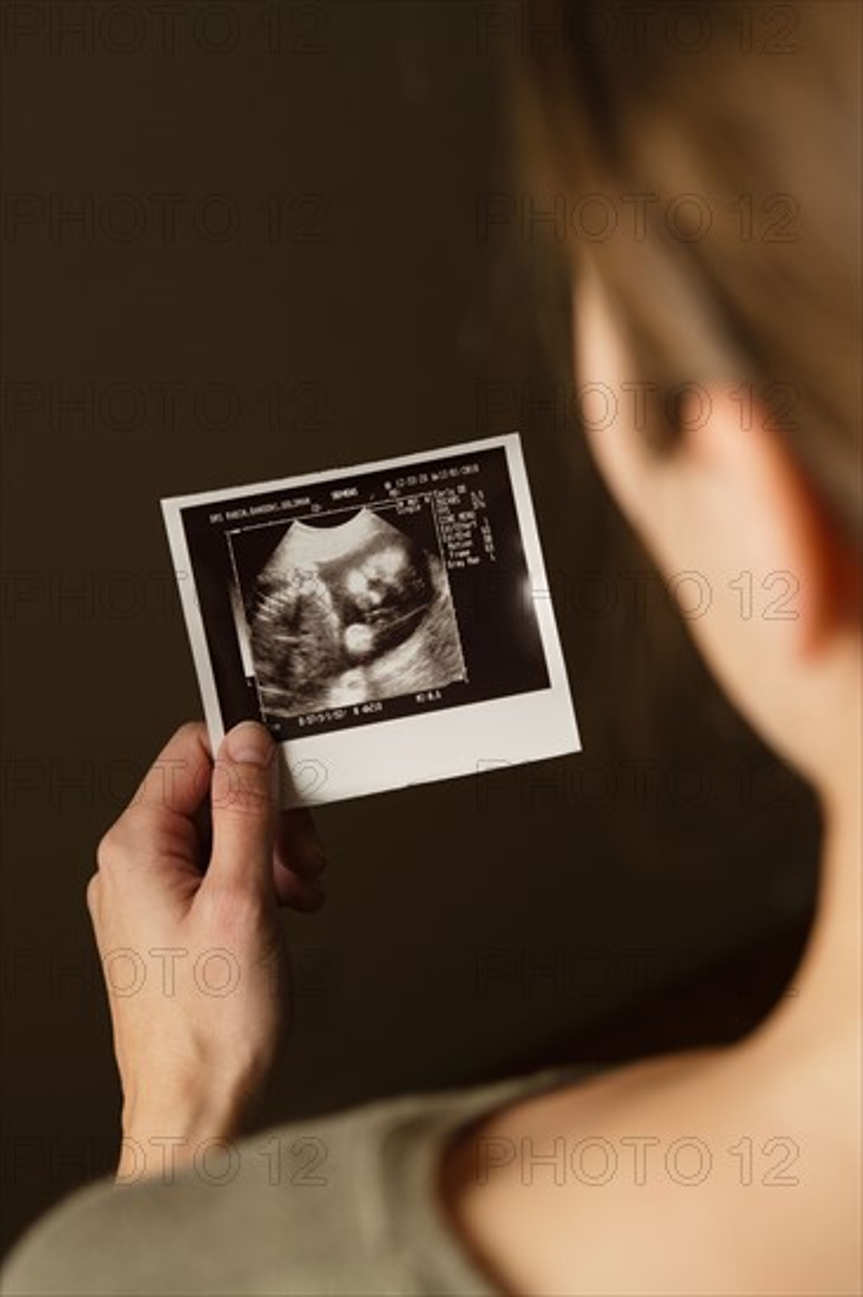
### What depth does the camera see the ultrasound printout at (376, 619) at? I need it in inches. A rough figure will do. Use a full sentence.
Seen from the camera, the ultrasound printout at (376, 619) lies at a depth of 30 inches.

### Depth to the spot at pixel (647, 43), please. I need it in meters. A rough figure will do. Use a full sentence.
Seen from the camera, the spot at pixel (647, 43) lies at a depth of 0.50 meters.

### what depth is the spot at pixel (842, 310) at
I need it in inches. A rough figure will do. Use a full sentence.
The spot at pixel (842, 310) lies at roughly 20 inches from the camera.

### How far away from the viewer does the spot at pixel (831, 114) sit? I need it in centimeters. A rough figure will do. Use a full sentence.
In this image, the depth of the spot at pixel (831, 114) is roughly 49 centimeters.

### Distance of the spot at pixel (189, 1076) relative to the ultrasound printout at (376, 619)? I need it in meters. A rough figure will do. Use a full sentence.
The Euclidean distance from the ultrasound printout at (376, 619) to the spot at pixel (189, 1076) measures 0.16 meters.

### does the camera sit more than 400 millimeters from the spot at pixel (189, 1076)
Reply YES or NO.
YES.

